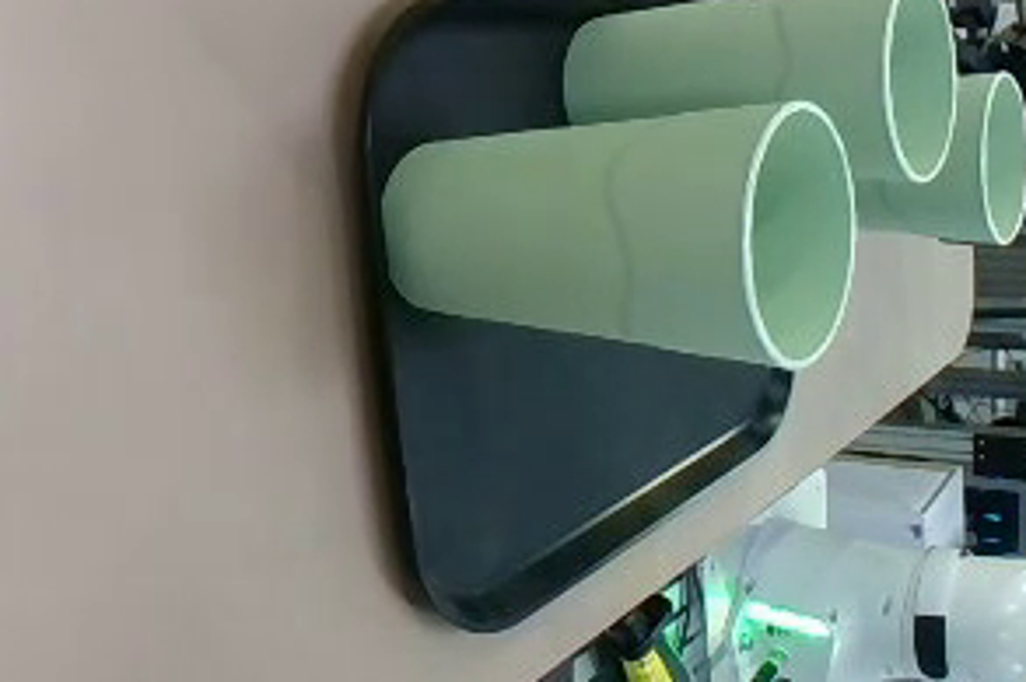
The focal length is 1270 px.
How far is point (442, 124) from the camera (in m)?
0.490
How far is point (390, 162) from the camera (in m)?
0.464
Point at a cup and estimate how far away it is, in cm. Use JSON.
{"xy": [863, 54], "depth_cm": 47.1}
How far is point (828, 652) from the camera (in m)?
1.014
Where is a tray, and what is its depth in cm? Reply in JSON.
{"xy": [541, 445], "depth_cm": 55.2}
